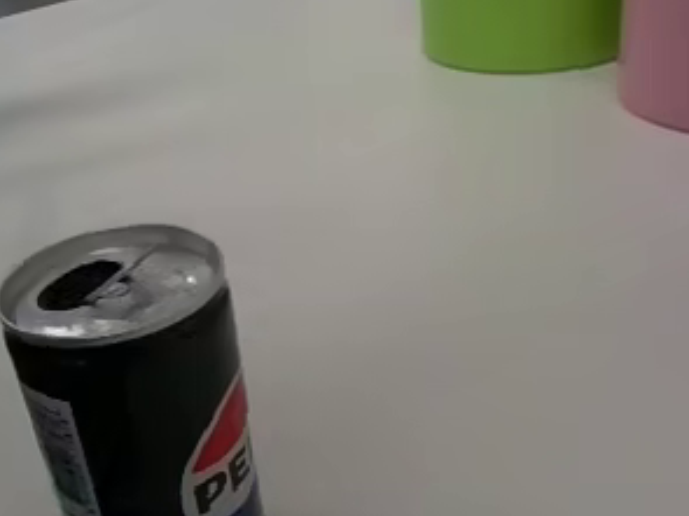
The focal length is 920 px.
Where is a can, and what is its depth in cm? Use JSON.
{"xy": [138, 444], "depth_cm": 20.1}
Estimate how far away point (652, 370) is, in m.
0.316
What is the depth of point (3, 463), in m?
0.322
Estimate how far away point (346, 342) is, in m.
0.358
